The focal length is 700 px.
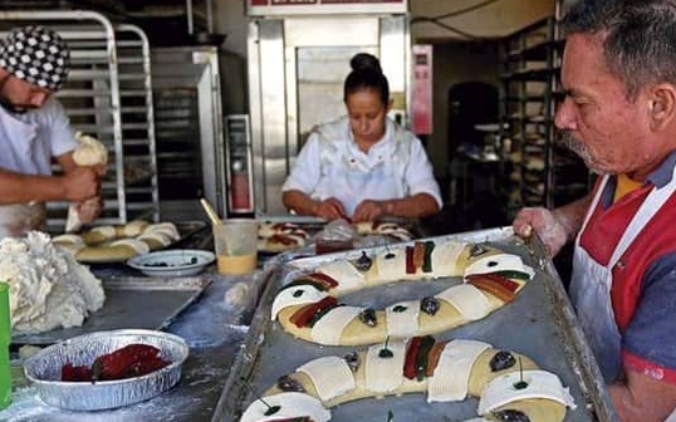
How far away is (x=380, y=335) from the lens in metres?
1.40

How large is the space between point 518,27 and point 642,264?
18.0ft

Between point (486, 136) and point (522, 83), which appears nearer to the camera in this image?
point (522, 83)

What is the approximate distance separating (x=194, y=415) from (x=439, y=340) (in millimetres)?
483

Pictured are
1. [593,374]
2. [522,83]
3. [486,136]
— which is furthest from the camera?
[486,136]

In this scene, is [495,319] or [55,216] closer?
[495,319]

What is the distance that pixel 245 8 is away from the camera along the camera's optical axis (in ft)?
16.0

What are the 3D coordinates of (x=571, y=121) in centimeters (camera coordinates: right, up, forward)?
(47, 18, 138)

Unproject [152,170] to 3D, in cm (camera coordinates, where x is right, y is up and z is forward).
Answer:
(-106, 23, 409)

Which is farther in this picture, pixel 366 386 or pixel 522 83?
pixel 522 83

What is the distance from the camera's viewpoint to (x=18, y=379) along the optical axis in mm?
1508

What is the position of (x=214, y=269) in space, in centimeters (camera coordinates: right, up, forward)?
(-41, -20, 238)

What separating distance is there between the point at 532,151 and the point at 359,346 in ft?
13.7

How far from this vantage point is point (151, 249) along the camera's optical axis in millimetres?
2582

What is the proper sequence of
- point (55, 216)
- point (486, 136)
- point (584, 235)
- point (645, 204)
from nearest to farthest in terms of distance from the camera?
point (645, 204) → point (584, 235) → point (55, 216) → point (486, 136)

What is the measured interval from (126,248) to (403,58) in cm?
291

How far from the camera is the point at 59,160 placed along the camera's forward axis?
10.9 feet

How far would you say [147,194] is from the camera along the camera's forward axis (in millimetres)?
5006

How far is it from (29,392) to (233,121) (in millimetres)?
3975

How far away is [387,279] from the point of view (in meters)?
1.69

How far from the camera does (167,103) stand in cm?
514

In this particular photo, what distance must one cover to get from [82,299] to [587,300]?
130 centimetres

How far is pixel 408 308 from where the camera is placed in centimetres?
146
